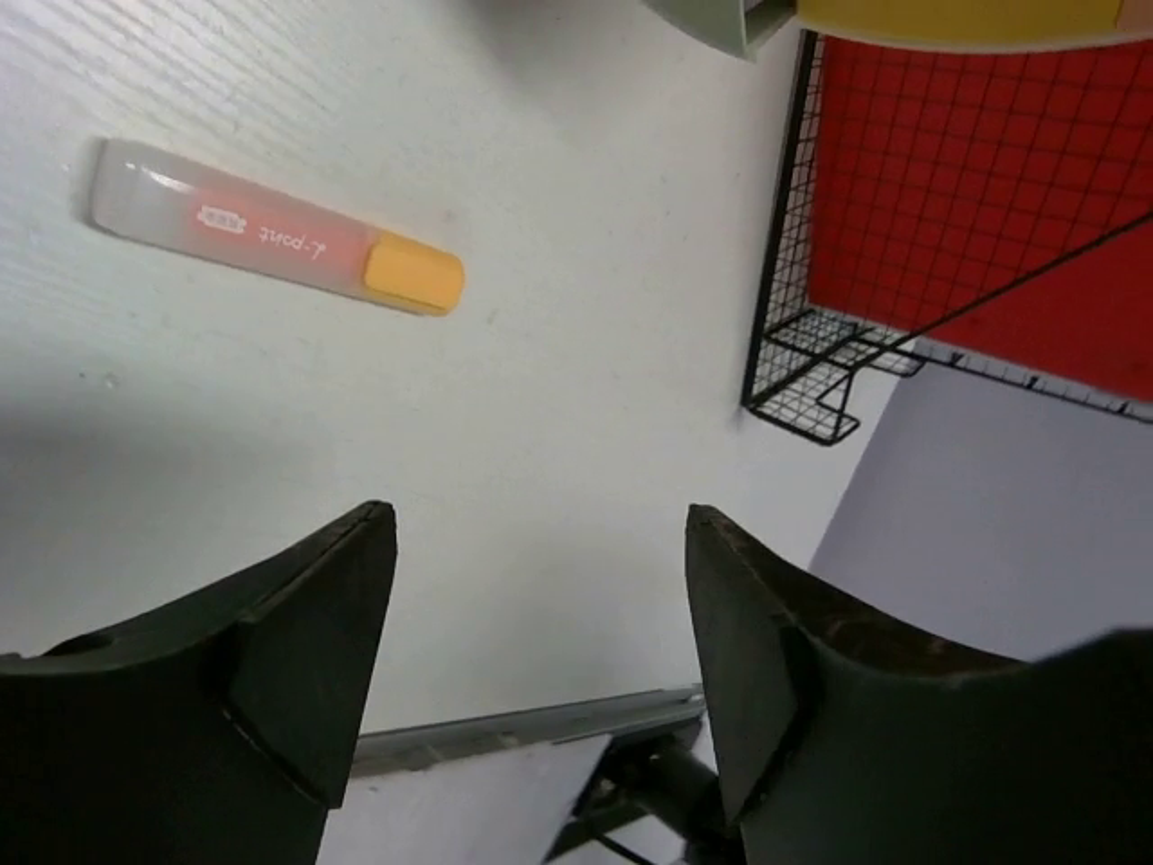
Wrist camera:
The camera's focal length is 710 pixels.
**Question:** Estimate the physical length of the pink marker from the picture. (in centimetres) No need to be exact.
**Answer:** 12 centimeters

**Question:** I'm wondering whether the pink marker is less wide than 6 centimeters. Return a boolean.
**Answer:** True

